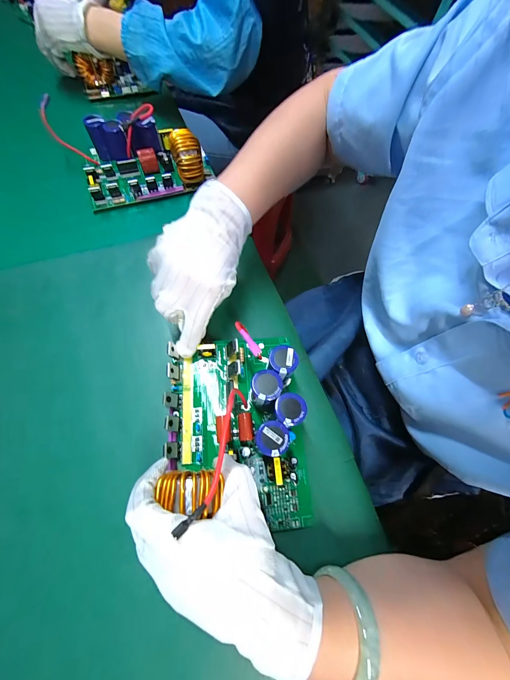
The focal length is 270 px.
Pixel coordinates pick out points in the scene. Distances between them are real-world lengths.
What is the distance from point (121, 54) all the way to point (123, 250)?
36.7 cm

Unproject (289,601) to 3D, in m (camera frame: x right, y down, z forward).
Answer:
(0.023, 0.171, 0.167)

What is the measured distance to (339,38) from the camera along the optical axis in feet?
5.54

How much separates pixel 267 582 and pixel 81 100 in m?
0.78

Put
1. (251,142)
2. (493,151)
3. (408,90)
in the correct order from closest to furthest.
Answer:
(493,151), (408,90), (251,142)

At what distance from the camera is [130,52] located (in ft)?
1.46

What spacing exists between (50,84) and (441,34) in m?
0.96

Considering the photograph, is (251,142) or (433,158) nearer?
(433,158)

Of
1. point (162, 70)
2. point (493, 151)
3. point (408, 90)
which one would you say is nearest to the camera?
point (493, 151)

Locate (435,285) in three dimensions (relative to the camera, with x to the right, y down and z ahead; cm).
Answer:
(17.0, -5.1, 24.9)

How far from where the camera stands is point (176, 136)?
392 mm

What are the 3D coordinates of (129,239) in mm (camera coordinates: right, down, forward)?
(-181, -145, 399)

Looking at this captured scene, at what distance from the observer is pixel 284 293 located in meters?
1.30

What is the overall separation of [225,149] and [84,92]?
12.17 inches

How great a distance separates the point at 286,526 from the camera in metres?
0.25

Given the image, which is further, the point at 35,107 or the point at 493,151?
the point at 35,107

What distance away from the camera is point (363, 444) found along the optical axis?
1.118 feet

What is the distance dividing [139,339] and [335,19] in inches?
90.65

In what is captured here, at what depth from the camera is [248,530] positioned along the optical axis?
7.45 inches

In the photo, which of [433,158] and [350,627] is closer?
[350,627]

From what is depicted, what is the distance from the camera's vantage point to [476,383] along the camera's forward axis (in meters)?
0.23

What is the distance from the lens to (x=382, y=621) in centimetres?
17.5

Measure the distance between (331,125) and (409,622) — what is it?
0.45 metres
